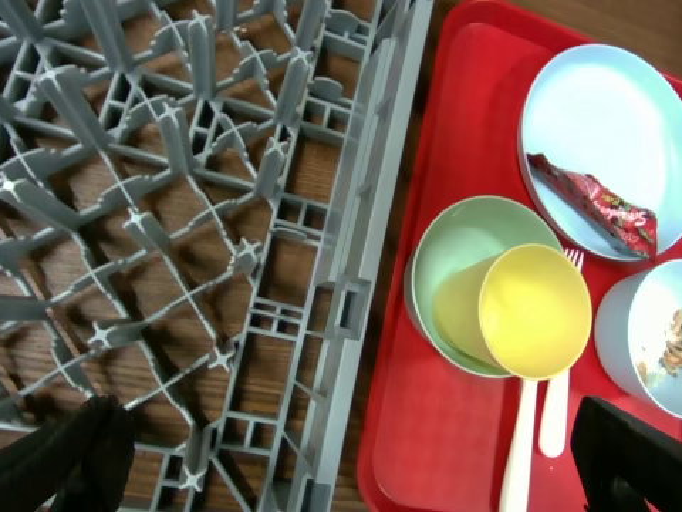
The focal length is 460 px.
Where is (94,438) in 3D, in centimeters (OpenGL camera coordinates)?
(-4.5, -3.3, -8.4)

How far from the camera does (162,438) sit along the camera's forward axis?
28.0 centimetres

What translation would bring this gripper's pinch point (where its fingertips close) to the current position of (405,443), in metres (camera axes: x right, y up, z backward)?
(0.044, -0.097, -0.226)

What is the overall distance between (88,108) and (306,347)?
0.608 feet

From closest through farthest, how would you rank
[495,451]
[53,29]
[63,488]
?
[63,488], [53,29], [495,451]

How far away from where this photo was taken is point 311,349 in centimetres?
30.5

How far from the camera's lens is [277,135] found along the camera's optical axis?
31.1 centimetres

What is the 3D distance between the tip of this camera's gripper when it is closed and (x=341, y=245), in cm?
17.7

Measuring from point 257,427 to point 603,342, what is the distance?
0.273 meters

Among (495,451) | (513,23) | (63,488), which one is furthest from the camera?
(513,23)

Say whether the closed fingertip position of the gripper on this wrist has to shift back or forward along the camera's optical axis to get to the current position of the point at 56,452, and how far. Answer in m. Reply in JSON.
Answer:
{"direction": "back", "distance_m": 0.021}

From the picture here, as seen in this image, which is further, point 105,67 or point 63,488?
point 105,67

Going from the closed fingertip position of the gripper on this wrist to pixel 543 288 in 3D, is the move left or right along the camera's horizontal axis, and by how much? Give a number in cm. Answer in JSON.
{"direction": "right", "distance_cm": 12.9}

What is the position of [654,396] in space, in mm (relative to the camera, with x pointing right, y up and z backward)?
(255, -114, -364)

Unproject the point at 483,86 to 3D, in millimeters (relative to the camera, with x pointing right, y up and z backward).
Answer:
(117, 139, -373)

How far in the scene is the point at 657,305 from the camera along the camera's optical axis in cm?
38.1

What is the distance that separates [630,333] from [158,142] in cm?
35.9

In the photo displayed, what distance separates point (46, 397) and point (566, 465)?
0.363 m

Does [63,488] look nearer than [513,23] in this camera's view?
Yes

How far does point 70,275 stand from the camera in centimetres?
28.1

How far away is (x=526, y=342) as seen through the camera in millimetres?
297

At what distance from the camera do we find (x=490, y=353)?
25.1 cm

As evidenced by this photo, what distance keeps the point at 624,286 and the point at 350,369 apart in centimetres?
26.6

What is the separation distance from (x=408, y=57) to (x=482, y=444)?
0.884ft

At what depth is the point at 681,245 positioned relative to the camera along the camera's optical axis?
40.6 cm

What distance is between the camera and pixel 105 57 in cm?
27.0
